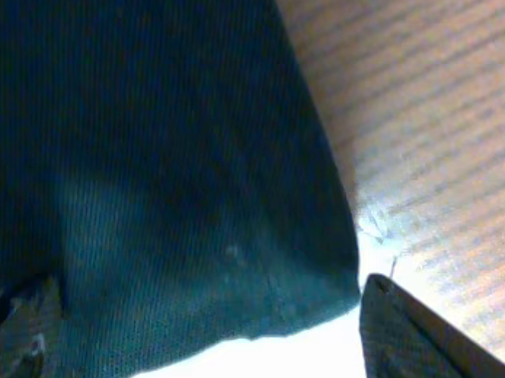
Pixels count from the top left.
<question>Depth estimate for the dark cloth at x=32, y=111, please. Give it in mm.</question>
<answer>89 millimetres.</answer>
<question>In this camera frame, is the dark cloth above or below where the gripper is pointing, i.e. should it move up or down?</question>
<answer>Go up to aim at the dark cloth.</answer>
<question>Test item: indicate whether the dark cloth is located left or right of the gripper.</question>
<answer>I'm going with left.</answer>
